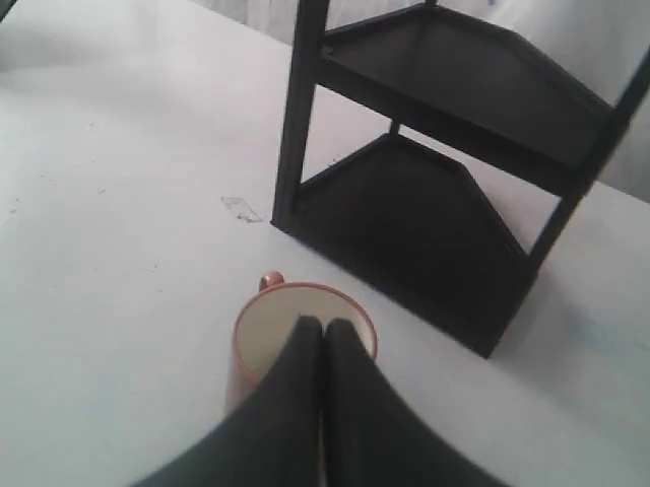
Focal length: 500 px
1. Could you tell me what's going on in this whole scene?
A pinkish mug with a cream-colored inside sits on a broad white surface, seen from above. Behind it and to the right stands a black rack with two flat shelves held up by dark posts. The rest of the surface is mostly bare, apart from a few small marks.
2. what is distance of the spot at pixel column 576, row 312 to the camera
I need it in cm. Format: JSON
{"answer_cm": 44.4}
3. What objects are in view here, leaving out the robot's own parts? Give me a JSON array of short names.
["pink mug", "black shelf rack", "white table"]
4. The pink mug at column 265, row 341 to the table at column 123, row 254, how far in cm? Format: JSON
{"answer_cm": 18.4}
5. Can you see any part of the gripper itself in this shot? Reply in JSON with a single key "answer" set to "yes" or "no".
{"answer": "yes"}
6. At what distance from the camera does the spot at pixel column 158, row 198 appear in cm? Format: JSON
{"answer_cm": 49.3}
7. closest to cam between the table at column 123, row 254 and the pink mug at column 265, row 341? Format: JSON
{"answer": "pink mug"}
